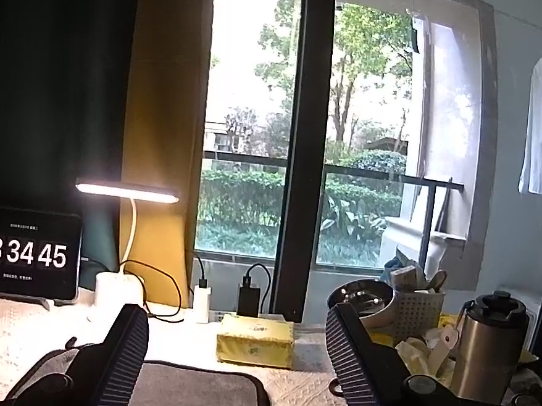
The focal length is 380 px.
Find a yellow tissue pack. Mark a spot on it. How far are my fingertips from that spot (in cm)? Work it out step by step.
Where the fingertips would meet: pixel (240, 313), depth ≈ 12.9 cm
Yellow tissue pack: pixel (247, 339), depth ≈ 55.4 cm
Forward = object depth − fingertip depth = 55.4 − 12.9 = 42.5 cm
Right of the fingertips ≈ 1.4 cm
Down from the fingertips ≈ 16.1 cm
Straight-line distance = √(forward² + right² + down²) = √(42.5² + 1.4² + 16.1²) = 45.5 cm
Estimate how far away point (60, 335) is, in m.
0.551
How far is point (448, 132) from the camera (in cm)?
219.9
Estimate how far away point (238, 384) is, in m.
0.478
